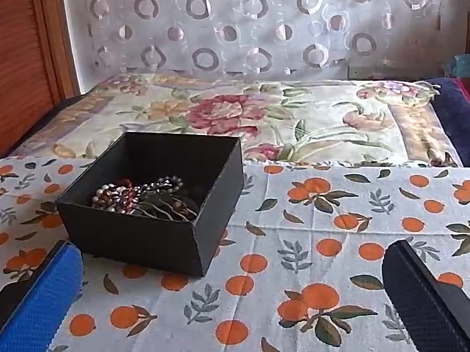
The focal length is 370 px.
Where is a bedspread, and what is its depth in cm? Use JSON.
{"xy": [353, 123], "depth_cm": 108.6}
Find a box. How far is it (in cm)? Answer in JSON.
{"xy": [209, 163], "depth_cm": 36.2}
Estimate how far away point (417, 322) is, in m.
0.078
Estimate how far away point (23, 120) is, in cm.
118.5
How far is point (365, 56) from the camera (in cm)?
203.0
